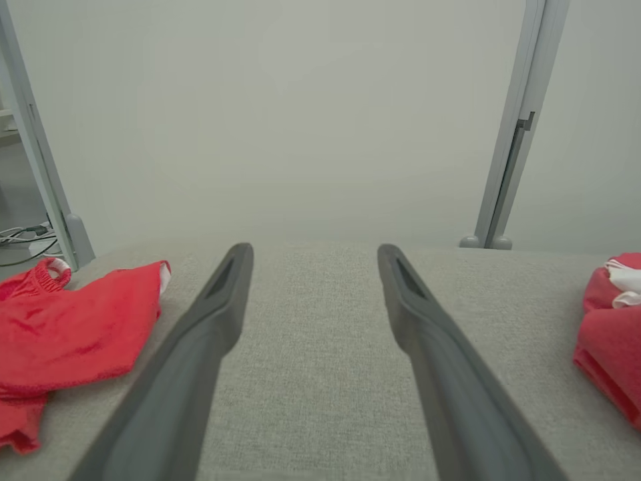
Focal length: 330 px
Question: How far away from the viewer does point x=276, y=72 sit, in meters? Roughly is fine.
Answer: 0.60 meters.

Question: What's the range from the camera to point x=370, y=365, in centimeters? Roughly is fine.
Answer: 25 centimeters.

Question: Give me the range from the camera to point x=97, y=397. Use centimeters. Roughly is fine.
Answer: 23 centimeters.

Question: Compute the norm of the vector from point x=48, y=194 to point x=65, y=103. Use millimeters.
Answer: 279 millimeters.

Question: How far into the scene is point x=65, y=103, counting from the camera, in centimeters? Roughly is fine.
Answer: 68 centimeters.

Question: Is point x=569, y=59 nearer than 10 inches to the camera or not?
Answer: No.

